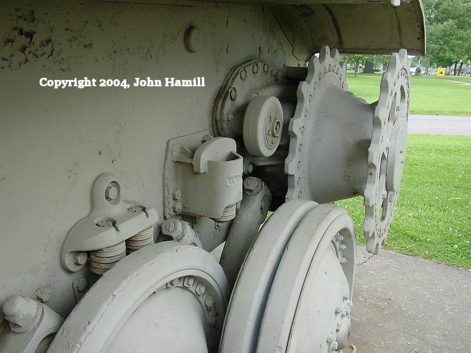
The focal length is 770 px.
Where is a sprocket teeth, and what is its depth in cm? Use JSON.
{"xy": [377, 150], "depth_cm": 232.4}
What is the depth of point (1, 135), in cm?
171.3
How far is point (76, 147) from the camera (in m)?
1.859
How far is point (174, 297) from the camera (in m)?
1.975
